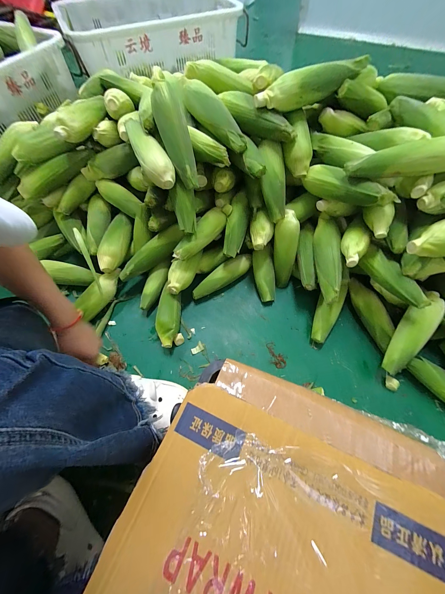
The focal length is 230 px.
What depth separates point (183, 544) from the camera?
0.790ft

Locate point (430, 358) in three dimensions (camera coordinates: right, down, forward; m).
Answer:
(0.542, 0.159, 0.597)

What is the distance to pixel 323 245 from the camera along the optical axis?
1.909 feet

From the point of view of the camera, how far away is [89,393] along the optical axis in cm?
25.2

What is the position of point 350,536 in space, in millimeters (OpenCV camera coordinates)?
(133, 248, 238)

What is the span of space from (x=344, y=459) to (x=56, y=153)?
0.900m

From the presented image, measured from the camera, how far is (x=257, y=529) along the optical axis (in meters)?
0.242

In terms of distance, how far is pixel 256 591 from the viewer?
0.737 feet

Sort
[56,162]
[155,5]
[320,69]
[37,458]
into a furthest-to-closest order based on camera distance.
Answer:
[155,5], [56,162], [320,69], [37,458]

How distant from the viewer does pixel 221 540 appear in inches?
9.47

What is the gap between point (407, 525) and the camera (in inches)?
9.51

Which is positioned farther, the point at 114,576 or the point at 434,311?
the point at 434,311

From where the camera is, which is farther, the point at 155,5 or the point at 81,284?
the point at 155,5

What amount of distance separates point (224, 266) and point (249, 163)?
27.1 centimetres

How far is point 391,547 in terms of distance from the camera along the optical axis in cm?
23.3

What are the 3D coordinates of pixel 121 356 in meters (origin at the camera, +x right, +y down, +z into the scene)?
(-0.276, 0.160, 0.623)

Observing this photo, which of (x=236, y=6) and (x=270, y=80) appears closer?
(x=270, y=80)

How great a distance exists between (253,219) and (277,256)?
12.3 centimetres

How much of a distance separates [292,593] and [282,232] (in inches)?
23.85

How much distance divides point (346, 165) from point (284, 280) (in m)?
0.310

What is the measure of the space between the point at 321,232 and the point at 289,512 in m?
0.566

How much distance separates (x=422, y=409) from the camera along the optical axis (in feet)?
1.793

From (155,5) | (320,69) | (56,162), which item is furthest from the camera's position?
(155,5)
